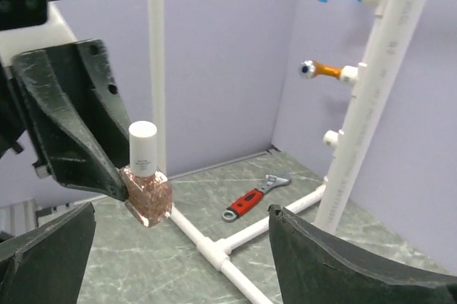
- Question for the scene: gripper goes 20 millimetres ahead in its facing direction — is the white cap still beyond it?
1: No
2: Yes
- 2: Yes
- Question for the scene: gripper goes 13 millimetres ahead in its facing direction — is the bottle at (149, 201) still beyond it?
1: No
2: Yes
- 2: Yes
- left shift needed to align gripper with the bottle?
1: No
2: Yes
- 2: Yes
